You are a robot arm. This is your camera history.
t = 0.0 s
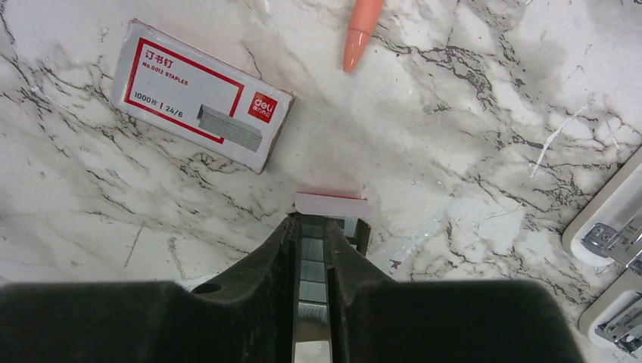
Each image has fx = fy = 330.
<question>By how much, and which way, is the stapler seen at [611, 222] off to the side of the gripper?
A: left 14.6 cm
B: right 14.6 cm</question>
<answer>B: right 14.6 cm</answer>
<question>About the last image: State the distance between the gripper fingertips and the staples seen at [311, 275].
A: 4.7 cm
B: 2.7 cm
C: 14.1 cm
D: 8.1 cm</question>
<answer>B: 2.7 cm</answer>
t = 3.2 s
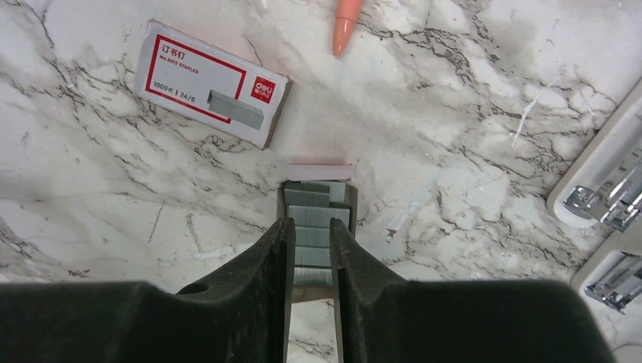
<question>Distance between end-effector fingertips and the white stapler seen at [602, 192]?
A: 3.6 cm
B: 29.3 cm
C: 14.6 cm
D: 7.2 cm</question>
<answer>C: 14.6 cm</answer>
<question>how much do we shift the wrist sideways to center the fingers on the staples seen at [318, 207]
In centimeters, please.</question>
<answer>right 0.3 cm</answer>
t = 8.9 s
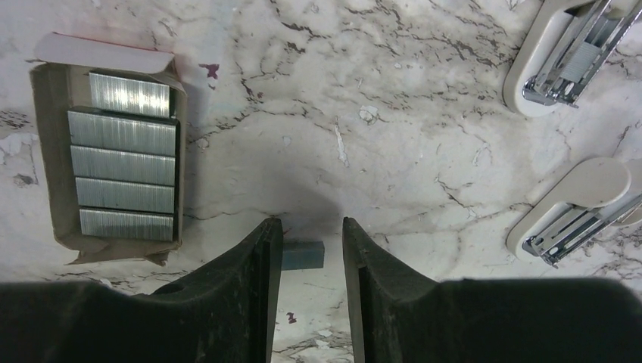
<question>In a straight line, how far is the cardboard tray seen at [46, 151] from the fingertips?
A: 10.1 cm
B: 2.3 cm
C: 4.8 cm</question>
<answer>A: 10.1 cm</answer>
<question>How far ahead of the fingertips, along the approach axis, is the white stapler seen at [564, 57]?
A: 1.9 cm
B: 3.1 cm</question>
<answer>B: 3.1 cm</answer>
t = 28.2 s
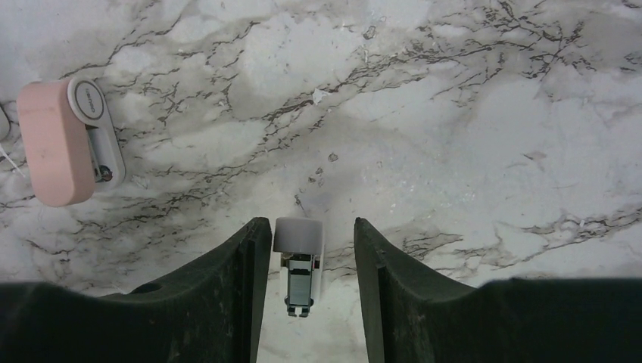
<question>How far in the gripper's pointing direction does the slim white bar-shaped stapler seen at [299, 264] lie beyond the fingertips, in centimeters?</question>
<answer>1.1 cm</answer>
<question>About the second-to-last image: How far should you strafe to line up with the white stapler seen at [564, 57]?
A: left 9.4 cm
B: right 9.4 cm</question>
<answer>B: right 9.4 cm</answer>
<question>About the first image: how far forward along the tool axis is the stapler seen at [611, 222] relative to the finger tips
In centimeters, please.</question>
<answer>0.6 cm</answer>
